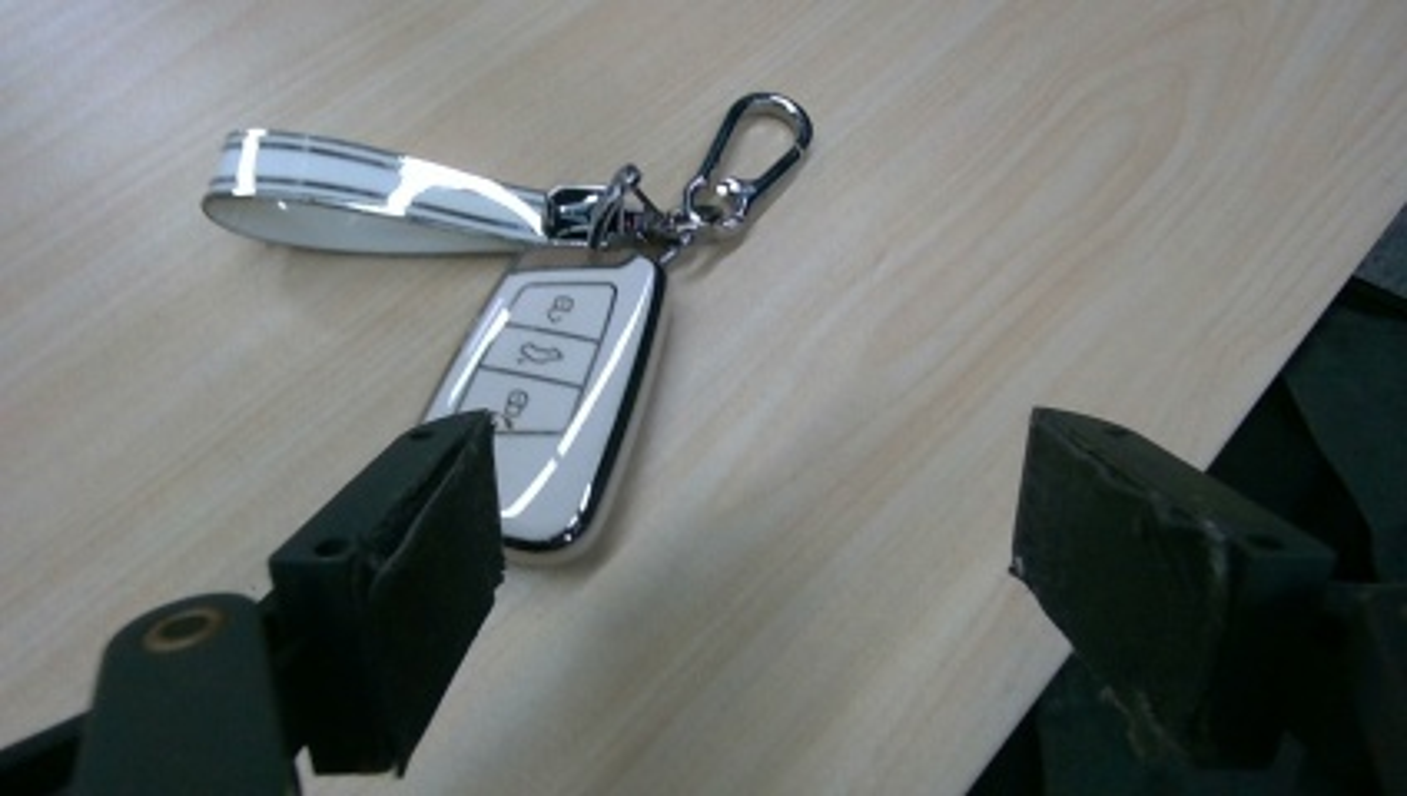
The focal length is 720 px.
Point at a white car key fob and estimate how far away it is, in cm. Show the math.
Location: (549, 369)
Edges: (448, 368), (633, 422)
Span in pixels = sqrt((633 - 448)^2 + (422 - 368)^2) = 193 px
True span ≈ 3.7 cm
Depth = focal length * true span / span in pixels = 720 * 3.7 / 193 = 13.8 cm
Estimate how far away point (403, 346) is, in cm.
15.5
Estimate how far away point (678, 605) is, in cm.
13.5
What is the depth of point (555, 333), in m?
0.139
